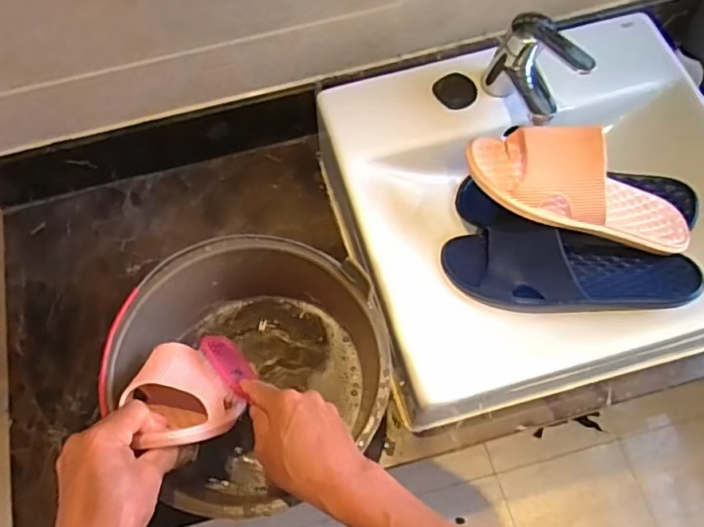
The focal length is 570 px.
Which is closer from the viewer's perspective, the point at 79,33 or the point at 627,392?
the point at 79,33

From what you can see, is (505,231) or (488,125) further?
(488,125)

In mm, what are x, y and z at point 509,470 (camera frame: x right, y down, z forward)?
(352, 470, 1289)

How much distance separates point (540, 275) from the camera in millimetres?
631

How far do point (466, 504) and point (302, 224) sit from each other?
0.814m

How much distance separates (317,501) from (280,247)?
0.891ft

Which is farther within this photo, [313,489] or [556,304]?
[556,304]

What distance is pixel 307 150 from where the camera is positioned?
2.805 ft

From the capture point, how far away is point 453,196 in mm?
755

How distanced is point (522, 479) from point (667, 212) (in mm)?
825

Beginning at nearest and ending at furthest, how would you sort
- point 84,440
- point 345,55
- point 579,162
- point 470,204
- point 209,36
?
point 84,440
point 579,162
point 209,36
point 345,55
point 470,204

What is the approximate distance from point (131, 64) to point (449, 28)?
407mm

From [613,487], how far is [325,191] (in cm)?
96.8

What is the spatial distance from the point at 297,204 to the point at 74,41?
1.120ft

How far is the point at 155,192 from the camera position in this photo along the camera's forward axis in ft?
2.745

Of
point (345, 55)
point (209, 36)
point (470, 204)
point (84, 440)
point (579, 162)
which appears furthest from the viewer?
point (470, 204)

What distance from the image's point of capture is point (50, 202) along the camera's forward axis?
83.5cm

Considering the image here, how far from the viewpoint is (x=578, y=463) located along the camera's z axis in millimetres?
1309

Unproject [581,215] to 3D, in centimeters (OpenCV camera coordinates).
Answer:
(23.9, -4.9, 61.4)

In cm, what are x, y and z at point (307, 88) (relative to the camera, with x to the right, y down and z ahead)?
(-6.1, -23.4, 77.9)

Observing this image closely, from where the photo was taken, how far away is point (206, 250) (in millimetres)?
605

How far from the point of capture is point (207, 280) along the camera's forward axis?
24.81 inches

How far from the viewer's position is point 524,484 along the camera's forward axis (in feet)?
4.182
